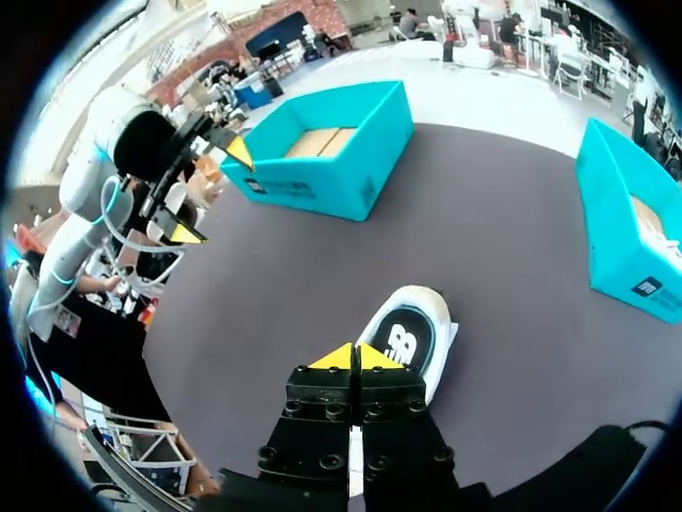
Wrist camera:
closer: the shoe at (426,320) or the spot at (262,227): The shoe at (426,320).
